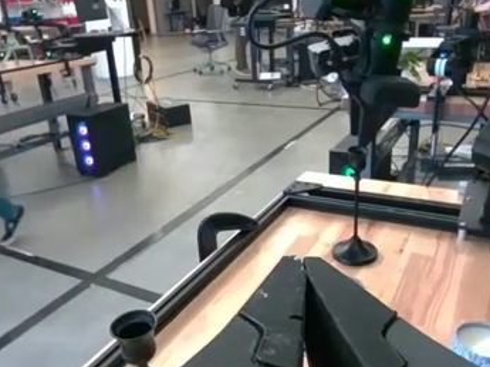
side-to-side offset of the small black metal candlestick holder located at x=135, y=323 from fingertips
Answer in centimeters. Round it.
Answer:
Left by 10 cm.
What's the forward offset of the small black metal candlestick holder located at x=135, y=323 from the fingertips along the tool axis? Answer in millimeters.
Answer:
186 mm.
